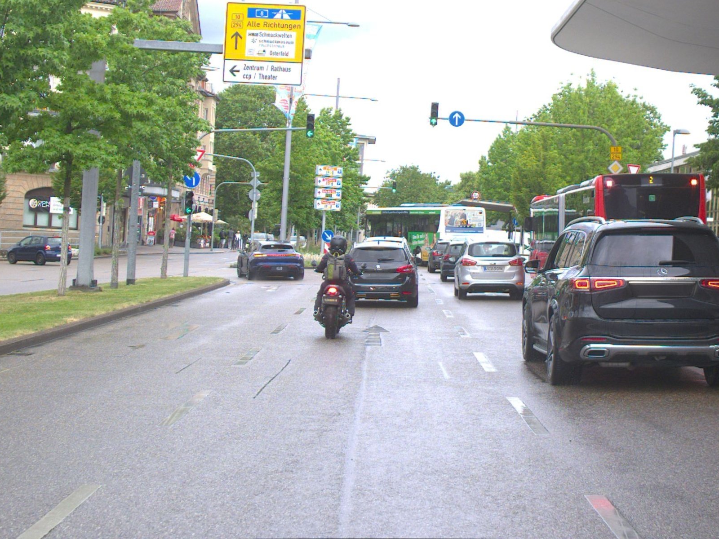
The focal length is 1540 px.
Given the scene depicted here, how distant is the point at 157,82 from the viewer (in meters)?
39.7

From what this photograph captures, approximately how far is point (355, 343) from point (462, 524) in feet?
47.9

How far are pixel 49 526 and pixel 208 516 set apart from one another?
90cm

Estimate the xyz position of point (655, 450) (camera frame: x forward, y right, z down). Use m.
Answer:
(11.62, 2.23, 1.36)

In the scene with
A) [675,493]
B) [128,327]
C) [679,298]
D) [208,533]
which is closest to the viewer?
[208,533]

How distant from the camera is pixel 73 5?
27.6 meters

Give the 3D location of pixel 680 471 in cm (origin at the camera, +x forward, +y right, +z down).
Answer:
(1058, 220, 138)

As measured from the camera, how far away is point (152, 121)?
34.1 m

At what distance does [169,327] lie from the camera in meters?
25.4

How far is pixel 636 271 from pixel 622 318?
495 millimetres

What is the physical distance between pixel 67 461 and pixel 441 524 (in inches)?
131

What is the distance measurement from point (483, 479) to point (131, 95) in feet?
82.0

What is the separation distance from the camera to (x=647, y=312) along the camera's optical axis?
15381mm

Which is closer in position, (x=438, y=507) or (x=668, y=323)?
(x=438, y=507)

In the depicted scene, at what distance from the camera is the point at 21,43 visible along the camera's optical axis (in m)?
27.1

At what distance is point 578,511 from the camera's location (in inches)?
349

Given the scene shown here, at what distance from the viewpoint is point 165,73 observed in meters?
39.8

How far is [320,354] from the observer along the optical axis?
20.4m

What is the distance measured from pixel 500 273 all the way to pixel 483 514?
29.9 metres

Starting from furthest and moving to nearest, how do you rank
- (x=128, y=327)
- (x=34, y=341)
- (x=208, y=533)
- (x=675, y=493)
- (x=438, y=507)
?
1. (x=128, y=327)
2. (x=34, y=341)
3. (x=675, y=493)
4. (x=438, y=507)
5. (x=208, y=533)

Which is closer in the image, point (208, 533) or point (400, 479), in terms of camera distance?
point (208, 533)

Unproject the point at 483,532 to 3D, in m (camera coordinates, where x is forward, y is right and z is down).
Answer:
(8.19, 0.66, 1.39)

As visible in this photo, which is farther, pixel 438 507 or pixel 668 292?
pixel 668 292
